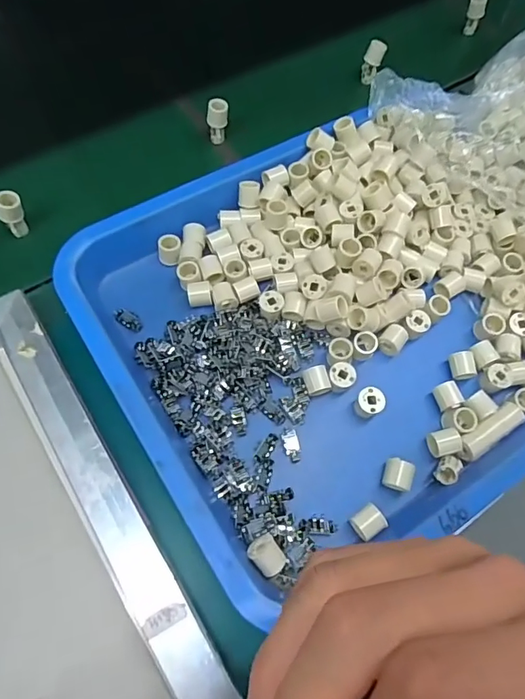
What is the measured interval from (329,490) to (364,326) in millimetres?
128

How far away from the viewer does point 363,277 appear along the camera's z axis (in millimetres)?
396

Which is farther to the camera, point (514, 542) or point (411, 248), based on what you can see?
point (514, 542)

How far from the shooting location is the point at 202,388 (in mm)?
369

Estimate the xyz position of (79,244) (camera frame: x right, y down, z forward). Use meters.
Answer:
(-0.147, -0.085, 0.388)

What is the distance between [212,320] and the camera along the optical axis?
15.44 inches

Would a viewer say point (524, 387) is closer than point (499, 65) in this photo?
Yes

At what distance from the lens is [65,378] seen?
0.36 meters

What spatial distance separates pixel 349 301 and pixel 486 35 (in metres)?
0.49

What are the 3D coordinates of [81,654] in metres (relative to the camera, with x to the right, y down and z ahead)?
(-0.121, 0.204, 0.321)

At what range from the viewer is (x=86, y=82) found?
108.7 cm

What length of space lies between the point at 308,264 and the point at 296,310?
45 millimetres

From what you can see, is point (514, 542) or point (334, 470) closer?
point (334, 470)

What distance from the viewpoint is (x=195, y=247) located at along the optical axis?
1.372ft

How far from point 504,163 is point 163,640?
0.48 meters

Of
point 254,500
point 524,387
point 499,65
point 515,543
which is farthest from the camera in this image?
point 515,543

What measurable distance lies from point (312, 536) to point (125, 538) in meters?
0.12

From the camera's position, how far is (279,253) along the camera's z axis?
16.26 inches

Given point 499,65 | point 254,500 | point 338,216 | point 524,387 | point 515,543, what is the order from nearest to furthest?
1. point 254,500
2. point 524,387
3. point 338,216
4. point 499,65
5. point 515,543

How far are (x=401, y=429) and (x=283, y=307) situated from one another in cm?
13.3

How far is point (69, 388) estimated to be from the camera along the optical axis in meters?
0.35

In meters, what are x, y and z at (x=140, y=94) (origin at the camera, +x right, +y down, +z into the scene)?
(-0.288, -0.600, 1.132)

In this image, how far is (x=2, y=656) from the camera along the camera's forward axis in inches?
12.50
